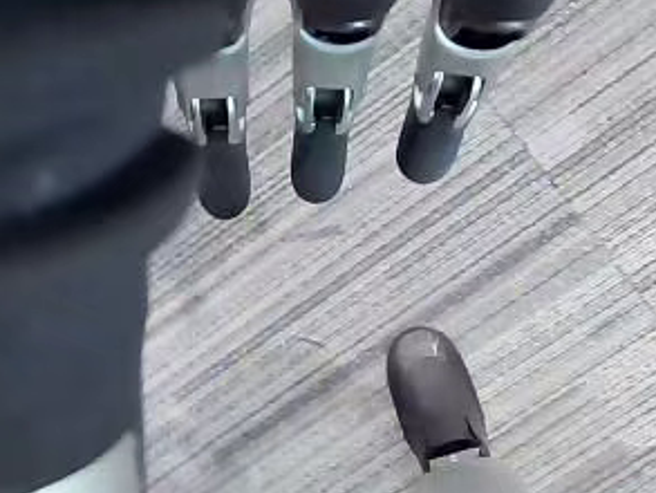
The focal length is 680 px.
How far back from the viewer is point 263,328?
619 millimetres

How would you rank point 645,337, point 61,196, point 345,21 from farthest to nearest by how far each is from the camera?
1. point 645,337
2. point 345,21
3. point 61,196

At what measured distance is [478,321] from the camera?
59.2 cm

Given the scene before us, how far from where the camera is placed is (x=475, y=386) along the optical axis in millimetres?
583

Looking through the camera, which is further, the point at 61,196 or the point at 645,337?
the point at 645,337

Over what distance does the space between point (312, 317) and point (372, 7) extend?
0.502 meters

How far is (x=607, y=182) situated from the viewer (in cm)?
59.4

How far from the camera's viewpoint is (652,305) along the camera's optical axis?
0.575m

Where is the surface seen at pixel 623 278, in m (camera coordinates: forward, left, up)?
(0.580, -0.249, -0.028)

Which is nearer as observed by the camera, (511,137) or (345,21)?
(345,21)

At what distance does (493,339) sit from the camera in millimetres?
587

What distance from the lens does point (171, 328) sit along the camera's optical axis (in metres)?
0.635

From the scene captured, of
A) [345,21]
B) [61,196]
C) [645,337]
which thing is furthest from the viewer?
[645,337]

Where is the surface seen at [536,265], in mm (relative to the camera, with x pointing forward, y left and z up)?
(592, -180, -17)

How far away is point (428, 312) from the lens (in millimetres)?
599

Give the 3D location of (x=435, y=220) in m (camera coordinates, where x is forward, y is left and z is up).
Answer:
(0.612, -0.096, 0.023)

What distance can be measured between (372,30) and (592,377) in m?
0.508

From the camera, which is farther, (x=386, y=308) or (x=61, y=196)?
(x=386, y=308)

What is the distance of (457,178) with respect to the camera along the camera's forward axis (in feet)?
2.017

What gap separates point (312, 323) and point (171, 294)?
141 mm

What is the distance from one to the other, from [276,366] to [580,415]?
0.265 meters

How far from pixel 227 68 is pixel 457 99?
2.00 inches

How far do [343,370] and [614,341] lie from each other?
23.0 centimetres
